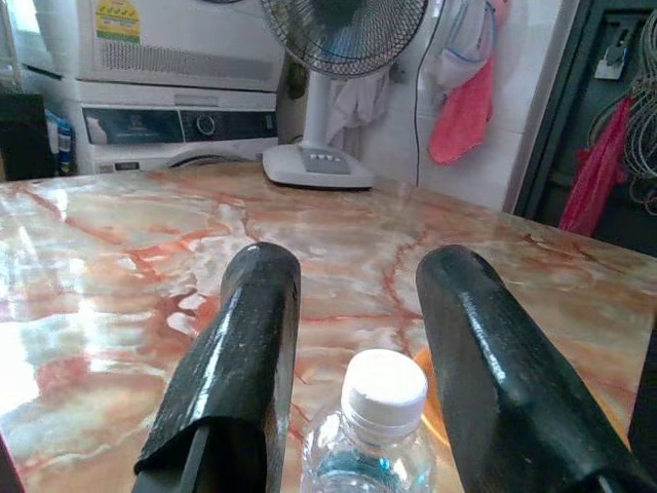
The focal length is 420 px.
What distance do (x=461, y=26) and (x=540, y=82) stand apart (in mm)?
215

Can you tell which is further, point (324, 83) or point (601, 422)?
point (324, 83)

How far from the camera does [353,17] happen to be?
83.1cm

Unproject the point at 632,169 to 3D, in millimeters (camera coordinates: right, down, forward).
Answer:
(627, -159, 867)

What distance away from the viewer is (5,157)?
91.3 cm

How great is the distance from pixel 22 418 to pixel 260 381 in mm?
311

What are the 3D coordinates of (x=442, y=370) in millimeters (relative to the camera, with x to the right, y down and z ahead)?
(23, 26, 87)

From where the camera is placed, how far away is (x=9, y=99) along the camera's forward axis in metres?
0.878

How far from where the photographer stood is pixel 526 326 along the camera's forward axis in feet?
0.229

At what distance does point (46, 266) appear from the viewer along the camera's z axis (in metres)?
0.456

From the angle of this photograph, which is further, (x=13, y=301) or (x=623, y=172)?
(x=623, y=172)

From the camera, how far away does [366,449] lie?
0.150m

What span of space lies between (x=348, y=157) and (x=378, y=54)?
0.219 m

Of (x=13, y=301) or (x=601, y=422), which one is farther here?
(x=13, y=301)

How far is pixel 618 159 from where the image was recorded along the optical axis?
0.848 meters

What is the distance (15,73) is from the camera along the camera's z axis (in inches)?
38.63

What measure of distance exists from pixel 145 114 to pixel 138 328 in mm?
784

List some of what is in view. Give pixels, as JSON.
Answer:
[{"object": "small water bottle", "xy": [375, 426]}]
